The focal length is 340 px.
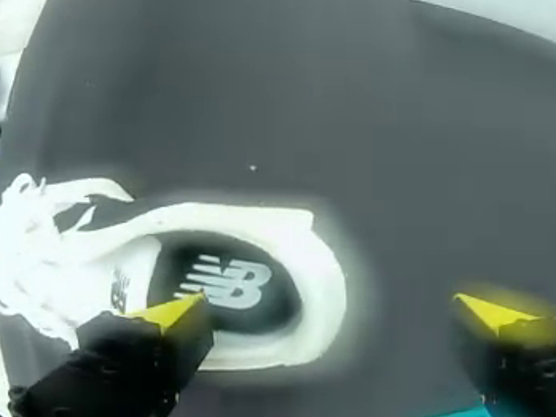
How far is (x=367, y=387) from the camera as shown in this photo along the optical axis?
0.232 meters

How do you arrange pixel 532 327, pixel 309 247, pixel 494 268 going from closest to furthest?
pixel 532 327 < pixel 309 247 < pixel 494 268

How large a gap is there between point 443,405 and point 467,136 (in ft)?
0.769

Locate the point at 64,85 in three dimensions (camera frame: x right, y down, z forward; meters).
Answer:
(-0.201, -0.104, 0.248)

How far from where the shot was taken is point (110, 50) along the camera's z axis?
0.249 m

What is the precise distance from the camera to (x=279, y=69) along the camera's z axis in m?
0.244

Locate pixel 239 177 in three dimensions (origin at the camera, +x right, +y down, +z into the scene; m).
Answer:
(-0.028, -0.022, 0.241)

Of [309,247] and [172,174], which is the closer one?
[309,247]

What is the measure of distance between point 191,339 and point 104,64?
0.255 metres

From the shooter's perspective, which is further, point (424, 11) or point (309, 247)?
point (424, 11)

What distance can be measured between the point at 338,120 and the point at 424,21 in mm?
129

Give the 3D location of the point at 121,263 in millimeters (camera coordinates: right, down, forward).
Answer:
(-77, 28, 151)

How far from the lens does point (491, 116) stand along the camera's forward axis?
23.9 centimetres

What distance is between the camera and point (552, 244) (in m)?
0.232

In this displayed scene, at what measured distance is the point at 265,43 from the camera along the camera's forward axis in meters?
0.246

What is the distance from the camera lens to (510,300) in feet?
0.760

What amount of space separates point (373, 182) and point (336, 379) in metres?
0.155

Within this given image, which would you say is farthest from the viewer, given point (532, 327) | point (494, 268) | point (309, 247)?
point (494, 268)

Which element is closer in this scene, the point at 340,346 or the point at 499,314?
the point at 499,314

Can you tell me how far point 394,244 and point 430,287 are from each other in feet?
0.153

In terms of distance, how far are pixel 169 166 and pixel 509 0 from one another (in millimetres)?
328

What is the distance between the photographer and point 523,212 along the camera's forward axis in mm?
234

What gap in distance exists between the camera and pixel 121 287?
0.492 feet
